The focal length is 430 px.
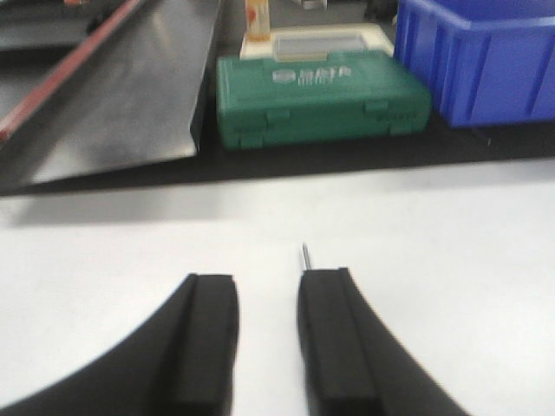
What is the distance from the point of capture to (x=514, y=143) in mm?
708

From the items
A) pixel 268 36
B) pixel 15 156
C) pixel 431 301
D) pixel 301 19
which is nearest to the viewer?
pixel 431 301

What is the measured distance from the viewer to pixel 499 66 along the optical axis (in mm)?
663

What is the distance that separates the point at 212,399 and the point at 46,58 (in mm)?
1629

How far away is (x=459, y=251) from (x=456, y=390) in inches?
7.56

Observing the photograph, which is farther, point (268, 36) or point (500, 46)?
point (268, 36)

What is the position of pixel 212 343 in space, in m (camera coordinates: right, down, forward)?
(-0.012, 0.032, 0.089)

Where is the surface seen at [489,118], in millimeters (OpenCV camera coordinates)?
(365, -115, 716)

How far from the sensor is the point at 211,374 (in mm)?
81

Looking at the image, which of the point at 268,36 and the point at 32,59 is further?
the point at 32,59

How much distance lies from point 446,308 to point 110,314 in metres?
0.37

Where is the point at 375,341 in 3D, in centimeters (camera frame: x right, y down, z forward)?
(2.1, 3.1, 8.6)

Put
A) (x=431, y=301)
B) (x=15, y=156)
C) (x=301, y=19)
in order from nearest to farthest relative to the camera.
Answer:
(x=431, y=301), (x=15, y=156), (x=301, y=19)

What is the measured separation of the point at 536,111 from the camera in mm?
711

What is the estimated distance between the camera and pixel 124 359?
78 mm

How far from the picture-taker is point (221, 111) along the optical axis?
668mm

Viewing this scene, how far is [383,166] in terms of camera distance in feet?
2.29

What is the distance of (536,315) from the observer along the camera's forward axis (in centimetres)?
45.4

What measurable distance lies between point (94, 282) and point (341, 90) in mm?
464

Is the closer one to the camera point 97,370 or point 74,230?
point 97,370

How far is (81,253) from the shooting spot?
571 millimetres

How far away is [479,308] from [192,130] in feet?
1.34

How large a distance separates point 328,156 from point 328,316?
61.9 centimetres
